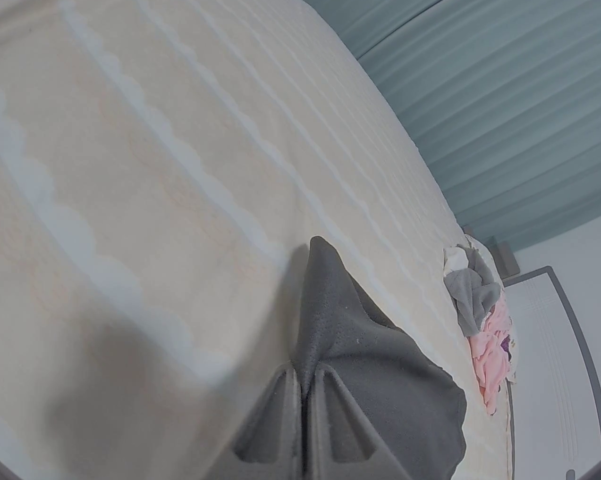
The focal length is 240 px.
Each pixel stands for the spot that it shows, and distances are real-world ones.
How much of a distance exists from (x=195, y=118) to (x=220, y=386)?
161 millimetres

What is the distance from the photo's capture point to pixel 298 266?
0.167m

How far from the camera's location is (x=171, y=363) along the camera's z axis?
3.48 inches

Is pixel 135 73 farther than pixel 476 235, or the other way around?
pixel 476 235

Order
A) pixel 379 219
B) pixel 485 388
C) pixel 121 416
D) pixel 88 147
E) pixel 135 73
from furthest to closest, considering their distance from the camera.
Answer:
pixel 485 388
pixel 379 219
pixel 135 73
pixel 88 147
pixel 121 416

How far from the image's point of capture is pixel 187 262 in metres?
0.112

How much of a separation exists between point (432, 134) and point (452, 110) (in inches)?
7.43

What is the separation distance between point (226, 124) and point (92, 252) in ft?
0.422

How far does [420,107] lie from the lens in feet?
4.060

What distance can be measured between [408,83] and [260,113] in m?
1.415

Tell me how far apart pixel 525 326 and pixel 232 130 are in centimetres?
159.6

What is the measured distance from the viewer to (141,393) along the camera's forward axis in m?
0.075

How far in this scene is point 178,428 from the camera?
7.8cm

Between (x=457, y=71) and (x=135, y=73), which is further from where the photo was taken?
(x=457, y=71)

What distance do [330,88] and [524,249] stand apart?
6.134 feet

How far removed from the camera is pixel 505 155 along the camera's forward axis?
1167 mm

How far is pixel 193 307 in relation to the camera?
0.106 meters

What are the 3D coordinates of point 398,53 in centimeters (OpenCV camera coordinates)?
(54.3, -105.1, 111.0)

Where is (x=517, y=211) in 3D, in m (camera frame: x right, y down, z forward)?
(1.471, -0.203, 1.311)

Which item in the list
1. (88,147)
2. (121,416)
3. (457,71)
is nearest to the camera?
(121,416)

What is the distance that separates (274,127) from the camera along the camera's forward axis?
8.32 inches

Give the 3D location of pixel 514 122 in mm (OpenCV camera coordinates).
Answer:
(1232, -689, 1043)

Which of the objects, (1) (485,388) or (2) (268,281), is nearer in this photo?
(2) (268,281)
